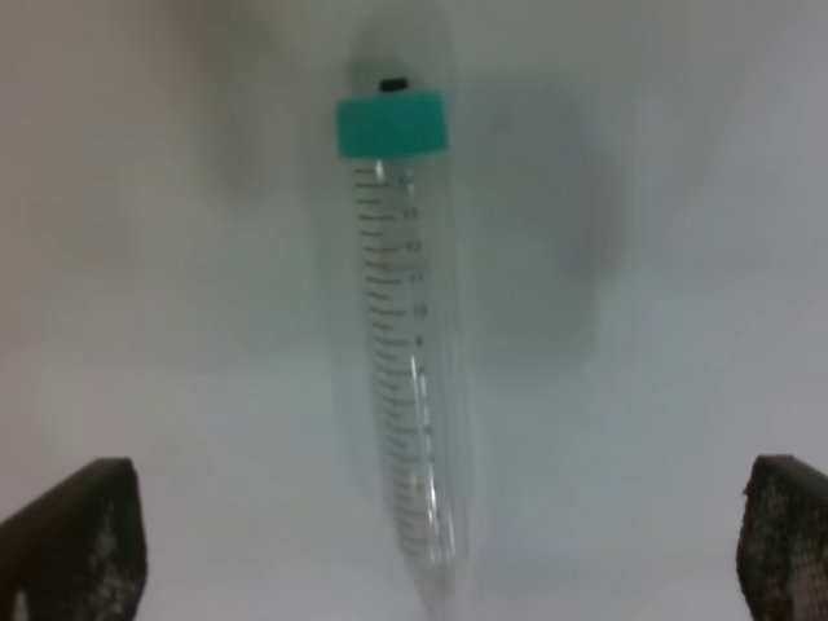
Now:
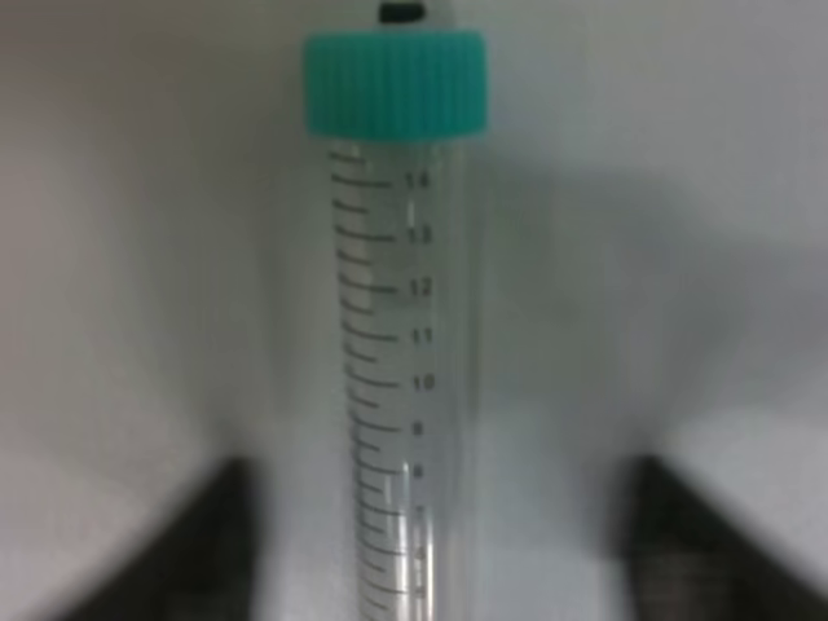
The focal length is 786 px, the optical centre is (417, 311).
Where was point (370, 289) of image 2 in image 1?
[381, 251]
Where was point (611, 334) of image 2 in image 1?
[544, 278]
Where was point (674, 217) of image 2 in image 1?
[575, 197]
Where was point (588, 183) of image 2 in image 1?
[517, 179]
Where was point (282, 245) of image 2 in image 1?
[325, 234]
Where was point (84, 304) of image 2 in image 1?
[201, 283]
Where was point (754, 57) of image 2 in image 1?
[611, 93]
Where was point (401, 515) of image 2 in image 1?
[413, 403]
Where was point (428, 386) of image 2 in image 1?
[423, 311]
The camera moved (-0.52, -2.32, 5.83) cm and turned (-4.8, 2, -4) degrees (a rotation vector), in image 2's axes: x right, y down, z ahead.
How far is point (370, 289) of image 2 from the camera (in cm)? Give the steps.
Same point in image 1: (381, 251)
Lens distortion: small
With the camera's turn undone = (381, 251) rotated by (4.8, -2, 4) degrees = (360, 181)
Parallax in y = 181 − 289 = -108 px
Pixels from centre = 181 − 311 = -130 px
Depth = (focal length × move down − pixels from centre × move ahead) / parallax = (786 × (-2.32) − (-130) × 5.83) / (-108) = (-1823.52 − (-757.9)) / (-108) = -1065.62 / (-108) = 9.9 cm
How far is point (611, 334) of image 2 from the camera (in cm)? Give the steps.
Same point in image 1: (544, 278)
Lens distortion: small
With the camera's turn undone = (544, 278) rotated by (4.8, -2, 4) degrees = (521, 220)
Parallax in y = 220 − 334 = -114 px
Pixels from centre = 220 − 311 = -91 px
Depth = (focal length × move down − pixels from centre × move ahead) / parallax = (786 × (-2.32) − (-91) × 5.83) / (-114) = (-1823.52 − (-530.53)) / (-114) = -1292.99 / (-114) = 11.3 cm
